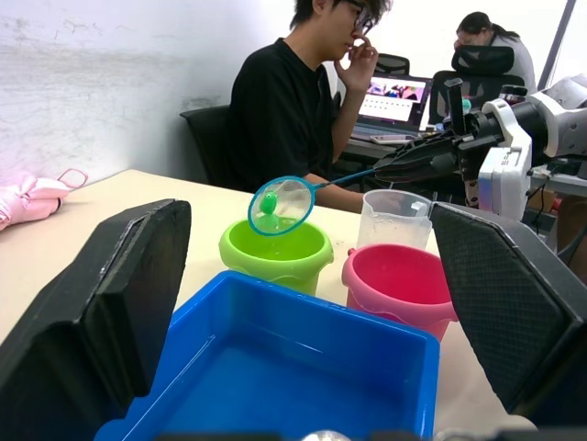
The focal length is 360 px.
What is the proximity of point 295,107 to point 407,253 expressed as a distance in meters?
0.627

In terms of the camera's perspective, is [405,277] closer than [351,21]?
Yes

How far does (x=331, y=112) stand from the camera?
3.206 ft

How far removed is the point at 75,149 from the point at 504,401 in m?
0.775

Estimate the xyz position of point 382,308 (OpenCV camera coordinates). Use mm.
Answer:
(75, 74, 293)

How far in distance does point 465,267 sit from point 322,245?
0.957ft

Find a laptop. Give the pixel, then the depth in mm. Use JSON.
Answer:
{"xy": [398, 99], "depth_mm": 1216}

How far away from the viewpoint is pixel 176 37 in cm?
88.1

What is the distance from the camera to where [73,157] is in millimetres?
673

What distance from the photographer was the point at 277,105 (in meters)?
0.848

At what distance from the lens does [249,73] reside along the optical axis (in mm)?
857

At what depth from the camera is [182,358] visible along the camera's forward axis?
0.277m

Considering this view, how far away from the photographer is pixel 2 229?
0.504 metres

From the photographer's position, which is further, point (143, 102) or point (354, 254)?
point (143, 102)

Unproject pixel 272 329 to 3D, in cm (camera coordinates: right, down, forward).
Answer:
(-1.7, 9.8, 31.8)

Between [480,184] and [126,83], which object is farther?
[126,83]

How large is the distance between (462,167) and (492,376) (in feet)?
0.824

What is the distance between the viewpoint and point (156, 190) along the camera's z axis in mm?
695
